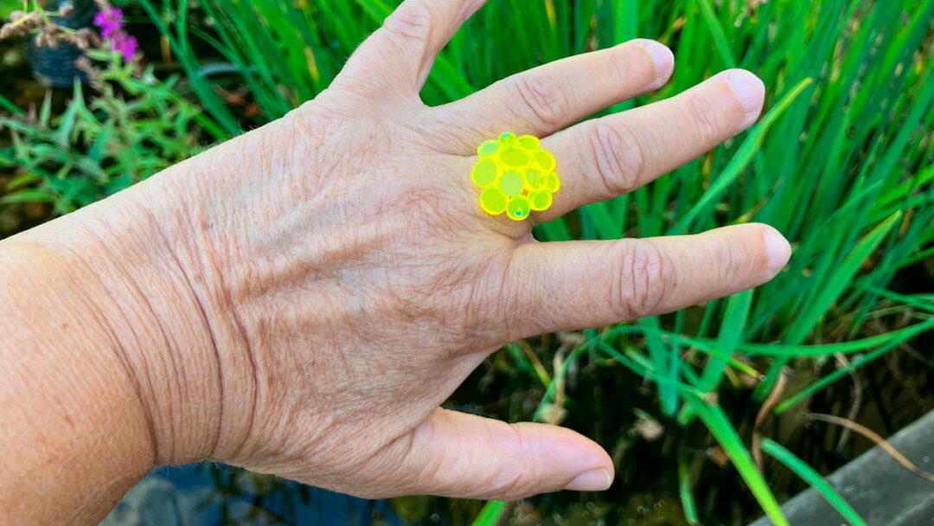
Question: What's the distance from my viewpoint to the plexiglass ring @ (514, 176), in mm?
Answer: roughly 224 millimeters

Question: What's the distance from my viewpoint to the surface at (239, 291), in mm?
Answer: roughly 229 millimeters

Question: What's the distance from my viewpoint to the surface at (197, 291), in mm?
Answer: roughly 226 millimeters

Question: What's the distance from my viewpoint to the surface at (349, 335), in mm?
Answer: roughly 229 millimeters

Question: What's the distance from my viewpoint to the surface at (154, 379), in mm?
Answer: roughly 218 millimeters

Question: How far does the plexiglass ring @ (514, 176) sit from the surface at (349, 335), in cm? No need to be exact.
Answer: roughly 6 centimeters

